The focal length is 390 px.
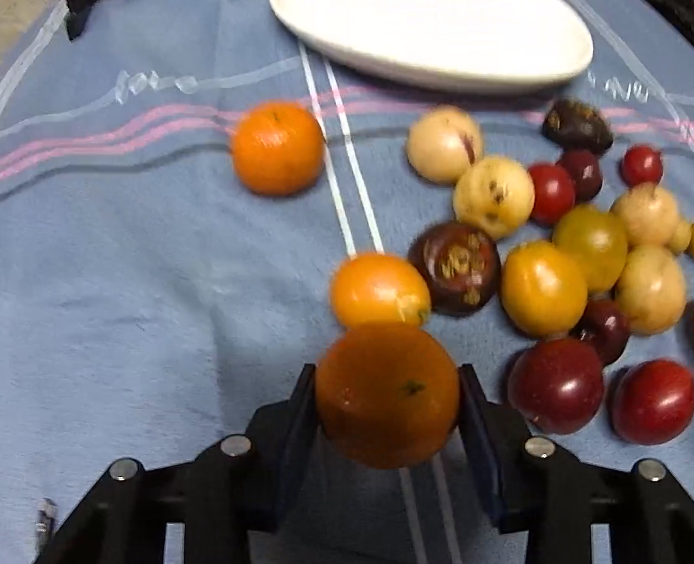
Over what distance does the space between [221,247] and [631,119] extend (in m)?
0.301

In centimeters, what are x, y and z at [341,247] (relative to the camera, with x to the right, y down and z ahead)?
(-0.2, -1.6, 17.8)

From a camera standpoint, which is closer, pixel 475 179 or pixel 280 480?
pixel 280 480

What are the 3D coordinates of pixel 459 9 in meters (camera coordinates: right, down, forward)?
(0.091, -0.236, 0.264)

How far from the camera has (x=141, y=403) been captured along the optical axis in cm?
14.2

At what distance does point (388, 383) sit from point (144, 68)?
27.9 cm

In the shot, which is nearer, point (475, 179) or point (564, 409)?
point (564, 409)

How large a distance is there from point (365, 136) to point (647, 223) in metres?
0.158

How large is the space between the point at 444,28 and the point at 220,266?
0.244 meters

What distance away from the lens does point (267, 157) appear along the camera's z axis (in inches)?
6.43

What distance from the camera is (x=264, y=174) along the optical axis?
0.168m

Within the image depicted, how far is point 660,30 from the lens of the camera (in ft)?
0.959

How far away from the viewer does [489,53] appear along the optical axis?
0.776 ft

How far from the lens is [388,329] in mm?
111

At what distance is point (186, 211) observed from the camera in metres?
0.182

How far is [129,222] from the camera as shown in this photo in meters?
0.177

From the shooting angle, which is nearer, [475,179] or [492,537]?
[492,537]

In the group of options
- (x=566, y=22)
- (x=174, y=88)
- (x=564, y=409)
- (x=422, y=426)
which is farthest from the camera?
(x=566, y=22)

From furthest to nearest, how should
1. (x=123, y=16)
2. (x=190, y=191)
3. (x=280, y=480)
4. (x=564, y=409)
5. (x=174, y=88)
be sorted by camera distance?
(x=123, y=16), (x=174, y=88), (x=190, y=191), (x=564, y=409), (x=280, y=480)

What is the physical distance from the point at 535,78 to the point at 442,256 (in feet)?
0.422

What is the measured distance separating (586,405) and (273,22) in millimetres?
310

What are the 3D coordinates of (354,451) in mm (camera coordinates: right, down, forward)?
(1, 45, 97)

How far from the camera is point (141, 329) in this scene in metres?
0.154
